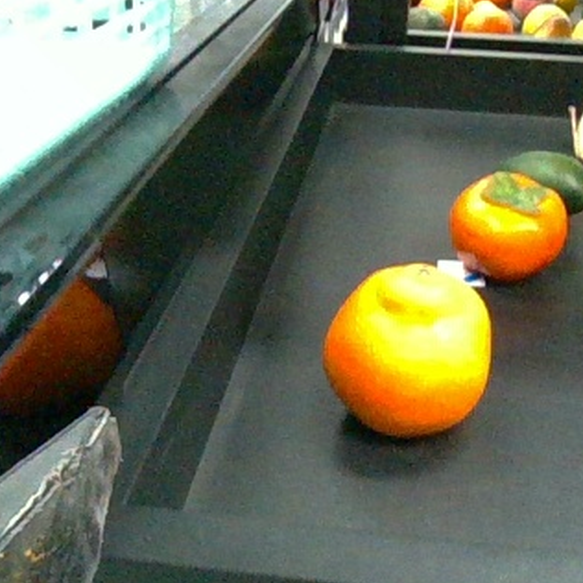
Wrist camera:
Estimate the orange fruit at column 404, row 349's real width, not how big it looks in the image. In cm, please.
It's about 9.3 cm across.
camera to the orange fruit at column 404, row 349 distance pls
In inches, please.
That's 15.3 in.
